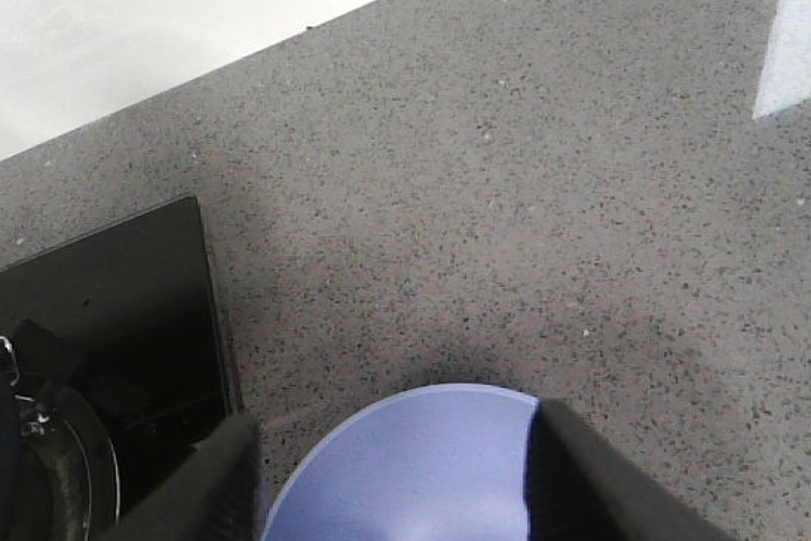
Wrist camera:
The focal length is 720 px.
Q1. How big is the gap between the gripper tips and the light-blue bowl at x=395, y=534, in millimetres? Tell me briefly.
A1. The distance from the fingertips to the light-blue bowl at x=395, y=534 is 222 mm.

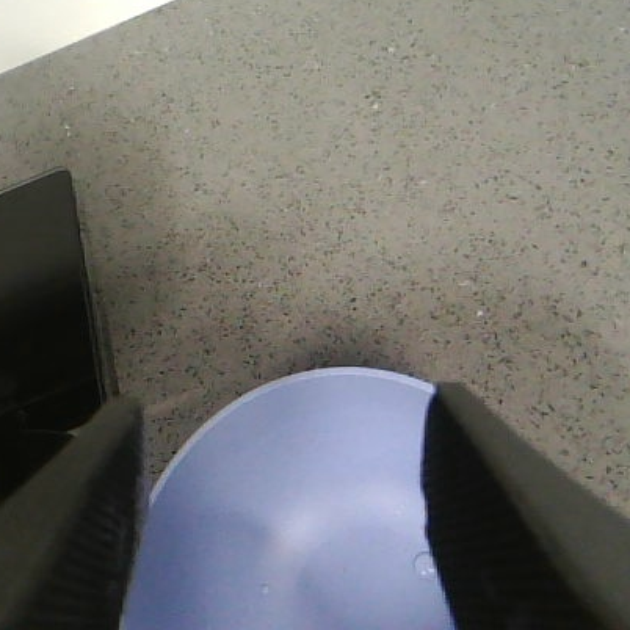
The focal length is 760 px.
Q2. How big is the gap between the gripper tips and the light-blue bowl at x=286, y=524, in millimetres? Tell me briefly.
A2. The distance from the fingertips to the light-blue bowl at x=286, y=524 is 222 mm.

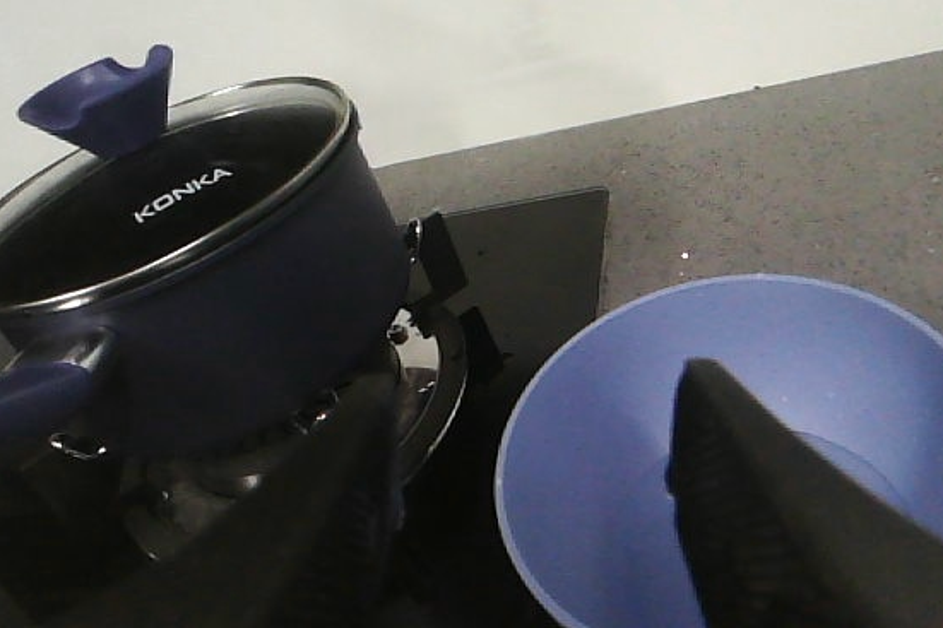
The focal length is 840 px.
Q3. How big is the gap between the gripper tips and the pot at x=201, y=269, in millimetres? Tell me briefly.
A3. The distance from the fingertips to the pot at x=201, y=269 is 212 mm.

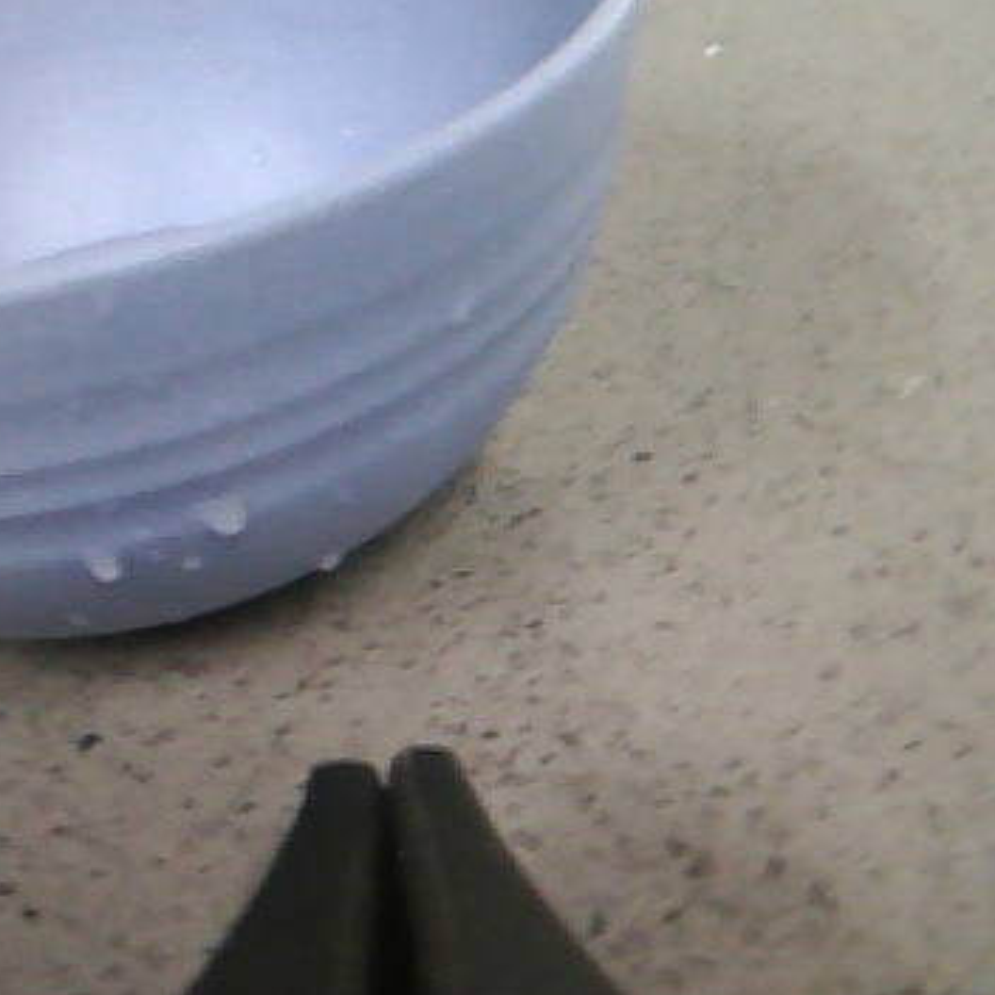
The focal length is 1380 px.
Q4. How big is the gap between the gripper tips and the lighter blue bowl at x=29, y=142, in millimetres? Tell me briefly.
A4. The distance from the fingertips to the lighter blue bowl at x=29, y=142 is 170 mm.

